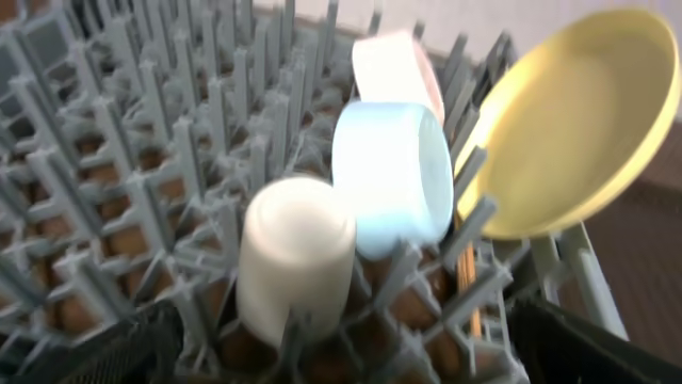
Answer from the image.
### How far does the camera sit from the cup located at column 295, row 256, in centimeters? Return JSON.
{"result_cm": 16.5}

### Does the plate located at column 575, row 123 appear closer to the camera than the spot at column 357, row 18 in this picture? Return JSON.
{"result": true}

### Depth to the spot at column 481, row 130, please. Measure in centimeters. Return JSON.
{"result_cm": 33.9}

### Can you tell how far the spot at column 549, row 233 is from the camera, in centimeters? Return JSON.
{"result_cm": 24.3}

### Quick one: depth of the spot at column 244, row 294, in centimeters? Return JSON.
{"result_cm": 19.6}

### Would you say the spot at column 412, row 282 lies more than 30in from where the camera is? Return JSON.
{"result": false}

